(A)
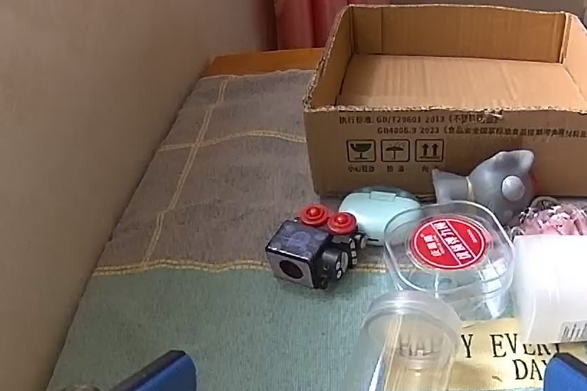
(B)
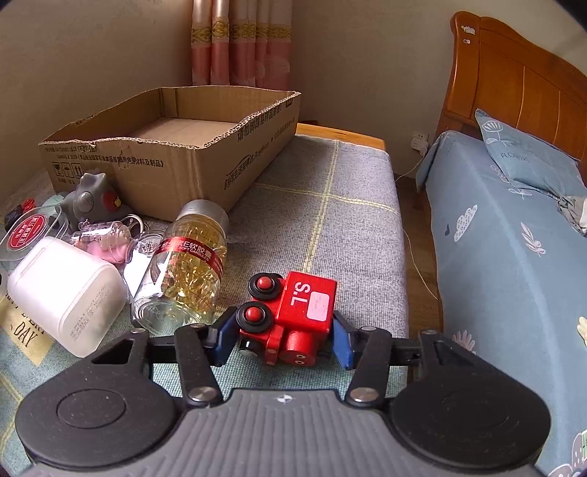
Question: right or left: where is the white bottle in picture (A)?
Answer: Right

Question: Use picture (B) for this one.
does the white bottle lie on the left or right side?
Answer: Left

